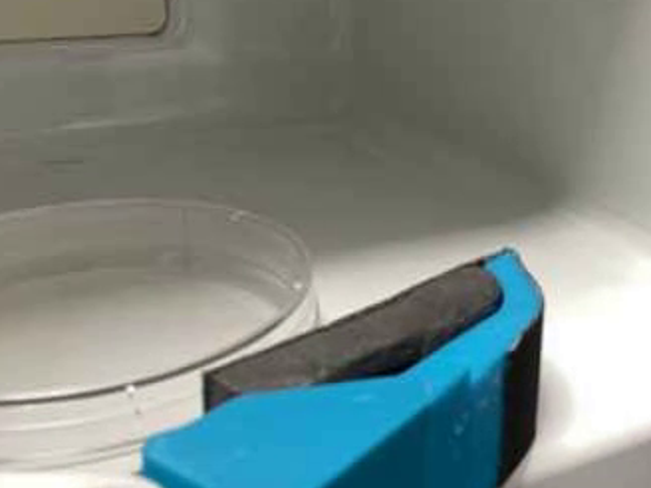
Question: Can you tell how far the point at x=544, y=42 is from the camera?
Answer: Relative to the camera, the point at x=544, y=42 sits at a depth of 26.5 cm.

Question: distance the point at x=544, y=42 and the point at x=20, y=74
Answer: The Euclidean distance from the point at x=544, y=42 to the point at x=20, y=74 measures 21.4 cm.

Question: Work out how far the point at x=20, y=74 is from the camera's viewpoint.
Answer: The camera depth at the point at x=20, y=74 is 36.6 cm.

